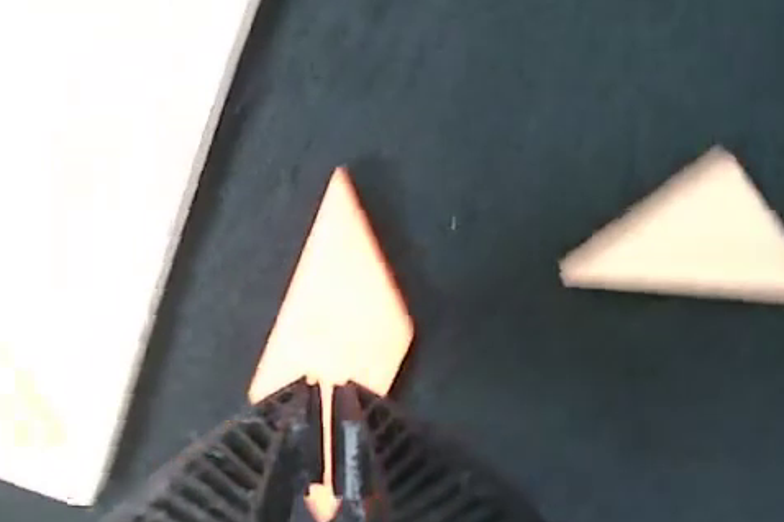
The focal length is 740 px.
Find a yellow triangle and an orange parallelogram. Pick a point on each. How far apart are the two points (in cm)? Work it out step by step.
Yellow triangle: at (704, 237), depth: about 14.3 cm
Orange parallelogram: at (343, 327), depth: about 15.1 cm
Offset across the image: about 7.1 cm
Depth offset = 15.1 - 14.3 = 0.8 cm
Distance = sqrt(offset across the image^2 + depth offset^2) = sqrt(7.1^2 + 0.8^2) = 7.1 cm
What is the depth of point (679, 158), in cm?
14.0
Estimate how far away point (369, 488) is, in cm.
10.6
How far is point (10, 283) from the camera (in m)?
0.147
